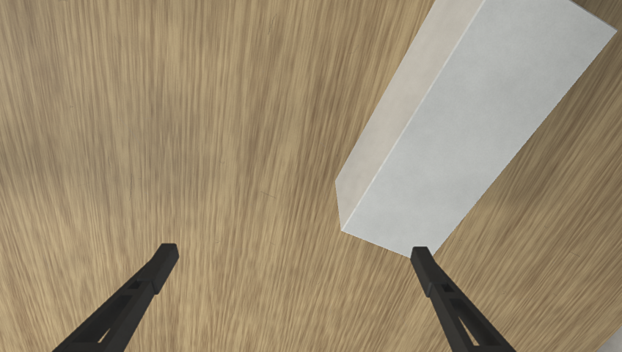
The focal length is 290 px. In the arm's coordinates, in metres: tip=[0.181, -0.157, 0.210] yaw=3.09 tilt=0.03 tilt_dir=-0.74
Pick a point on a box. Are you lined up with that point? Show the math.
Box: pixel (460, 114)
Spot straight below the gripper: (307, 135)
Error right in the image ≈ 0.085 m
Error up in the image ≈ 0.038 m
Image right, in the arm's axes = (cos(yaw), sin(yaw)) = (cos(3.09), sin(3.09)) = (-0.999, 0.052)
Image up, in the arm's axes = (-sin(yaw), cos(yaw)) = (-0.052, -0.999)
Move = error right × image right + error up × image up = 0.085 × (-0.999, 0.052) + 0.038 × (-0.052, -0.999) = (-0.087, -0.034) m
Goal = tip + move = (0.181, -0.157) + (-0.087, -0.034) = (0.094, -0.191) m
Length of the move = √((-0.087)² + (-0.034)²) = 0.093 m
Lined up (within 0.02 m)? 0.093 ≥ 0.02, so no
